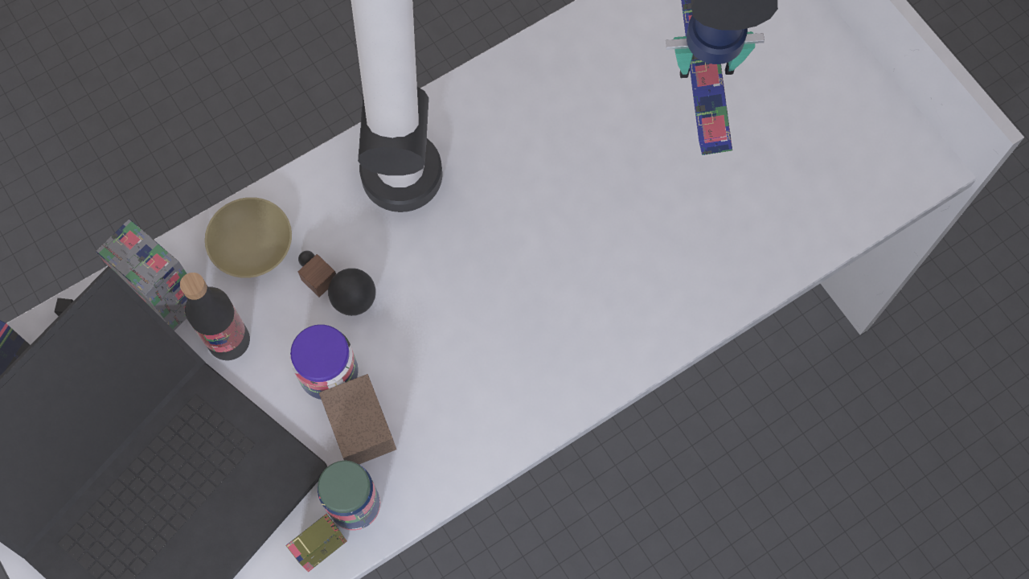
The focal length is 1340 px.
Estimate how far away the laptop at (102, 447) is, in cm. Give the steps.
True span ≈ 39.4 cm
Edges: (11, 364), (238, 571)
Span in pixels = √((238 − 11)² + (571 − 364)²) = 307 px
Distance from the camera = focal length × true span ÷ span in pixels = 1340 × 39.4 ÷ 307 = 172.0 cm
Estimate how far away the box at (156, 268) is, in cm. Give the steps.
True span ≈ 6.5 cm
Edges: (135, 290), (170, 254)
Span in pixels = √((170 − 135)² + (290 − 254)²) = 50 px
Distance from the camera = focal length × true span ÷ span in pixels = 1340 × 6.5 ÷ 50 = 174.2 cm
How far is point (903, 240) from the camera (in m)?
2.276
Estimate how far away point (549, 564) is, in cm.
249.2
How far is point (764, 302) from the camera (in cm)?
190.2
